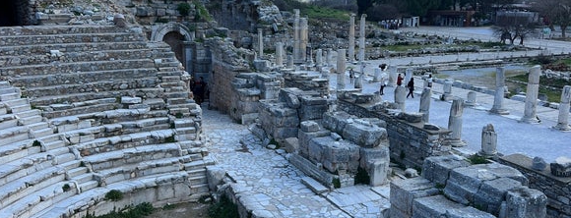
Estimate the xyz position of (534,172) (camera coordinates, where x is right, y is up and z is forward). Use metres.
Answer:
(4.13, -1.05, 9.11)

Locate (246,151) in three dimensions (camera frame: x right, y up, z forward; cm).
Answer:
(-98, -108, 1401)

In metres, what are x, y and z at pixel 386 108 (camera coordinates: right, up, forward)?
(2.63, 0.01, 14.40)

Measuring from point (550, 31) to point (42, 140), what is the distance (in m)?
55.9

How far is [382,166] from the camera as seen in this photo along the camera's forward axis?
36.8ft

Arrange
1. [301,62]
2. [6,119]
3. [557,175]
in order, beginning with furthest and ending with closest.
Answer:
1. [301,62]
2. [6,119]
3. [557,175]

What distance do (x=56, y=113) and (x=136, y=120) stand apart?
1.72 m

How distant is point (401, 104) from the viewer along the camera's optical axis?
59.1 ft

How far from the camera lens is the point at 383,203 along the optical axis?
10338mm

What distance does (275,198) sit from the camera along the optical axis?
10.8 meters

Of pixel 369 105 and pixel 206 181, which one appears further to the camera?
pixel 369 105

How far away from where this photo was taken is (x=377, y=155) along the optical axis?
11.2 m

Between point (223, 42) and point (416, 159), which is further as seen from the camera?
point (223, 42)

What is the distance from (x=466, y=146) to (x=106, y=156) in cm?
911

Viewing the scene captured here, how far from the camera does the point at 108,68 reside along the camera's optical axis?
14359 millimetres

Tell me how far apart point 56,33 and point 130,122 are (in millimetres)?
4227

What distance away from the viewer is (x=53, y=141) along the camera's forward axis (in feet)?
38.2

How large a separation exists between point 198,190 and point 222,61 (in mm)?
7786

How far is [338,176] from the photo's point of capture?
11.2 m

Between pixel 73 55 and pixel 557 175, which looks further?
pixel 73 55

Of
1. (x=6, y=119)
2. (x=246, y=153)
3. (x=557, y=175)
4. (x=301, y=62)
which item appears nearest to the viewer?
(x=557, y=175)

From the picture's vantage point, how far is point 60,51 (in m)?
14.4

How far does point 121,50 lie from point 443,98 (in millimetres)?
12688
